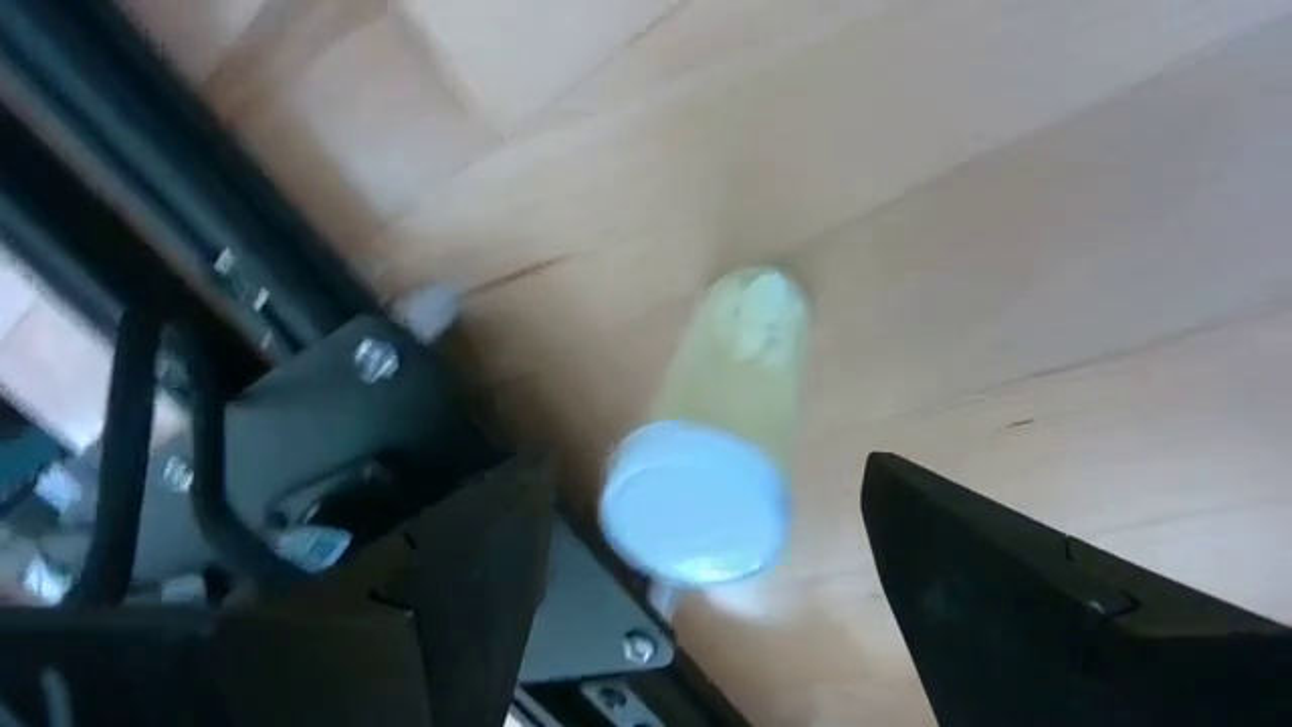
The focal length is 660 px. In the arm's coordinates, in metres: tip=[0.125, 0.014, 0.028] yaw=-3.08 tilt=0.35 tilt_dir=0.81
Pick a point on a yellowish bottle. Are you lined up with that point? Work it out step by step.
Yellowish bottle: pixel (719, 455)
Spot straight below the gripper: (712, 483)
Offset right in the picture ≈ 0.003 m
Offset up in the picture ≈ 0.017 m
Picture right, in the arm's axes = (cos(yaw), sin(yaw)) = (cos(-3.08), sin(-3.08)) = (-0.998, -0.062)
Picture up, in the arm's axes = (-sin(yaw), cos(yaw)) = (0.062, -0.998)
Move = offset right · picture right + offset up · picture up = 0.003 · (-0.998, -0.062) + 0.017 · (0.062, -0.998) = (-0.002, -0.017) m
New position = tip + move = (0.125, 0.014) + (-0.002, -0.017) = (0.123, -0.003) m
Length of the move = √((-0.002)² + (-0.017)²) = 0.017 m
Lined up (within 0.02 m)? 0.017 < 0.02, so yes
